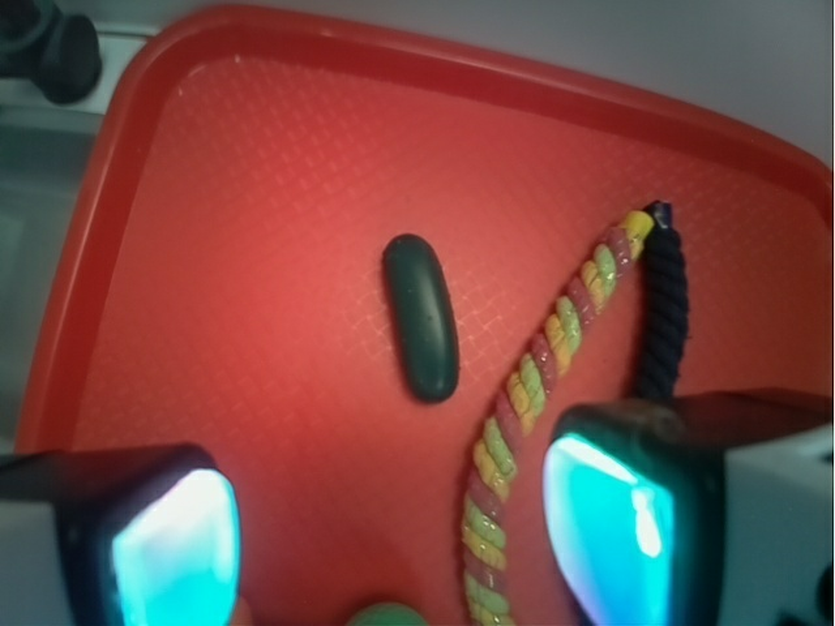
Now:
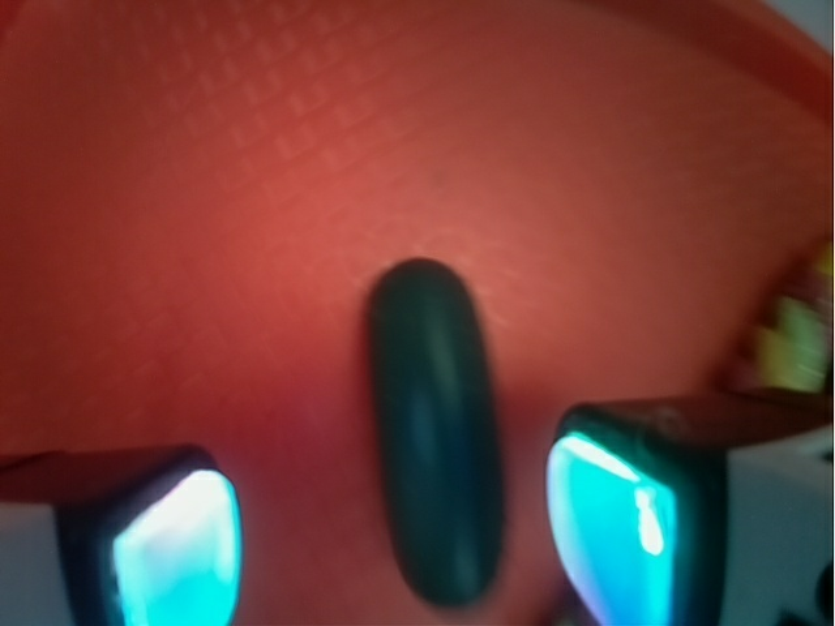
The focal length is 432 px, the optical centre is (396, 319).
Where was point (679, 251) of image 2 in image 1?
[542, 242]
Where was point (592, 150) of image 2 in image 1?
[491, 194]
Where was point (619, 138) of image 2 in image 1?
[505, 187]
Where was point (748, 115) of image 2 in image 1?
[580, 166]
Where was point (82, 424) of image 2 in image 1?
[231, 349]
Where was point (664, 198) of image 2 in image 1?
[532, 216]
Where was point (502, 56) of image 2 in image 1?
[442, 150]
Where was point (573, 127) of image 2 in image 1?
[480, 183]
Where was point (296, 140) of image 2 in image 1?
[340, 198]
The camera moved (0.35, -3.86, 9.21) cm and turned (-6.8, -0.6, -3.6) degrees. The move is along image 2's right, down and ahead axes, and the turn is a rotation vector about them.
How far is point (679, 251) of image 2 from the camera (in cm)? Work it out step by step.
Same point in image 1: (542, 242)
Lens distortion: too large to triangulate
Depth ≈ 10.4 cm
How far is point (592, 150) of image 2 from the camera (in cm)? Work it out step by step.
Same point in image 1: (491, 194)
Lens distortion: small
Without the rotation = (491, 194) rotated by (6.8, 0.6, 3.6) degrees = (510, 143)
Shift in x = 510 - 592 = -82 px
Pixels from centre = 510 - 396 = 114 px
Depth = (focal length × move right - pixels from centre × move ahead) / shift = (432 × 0.35 - 114 × 9.21) / (-82) = (151.2 - 1049.94) / (-82) = -898.74 / (-82) = 11.0 cm
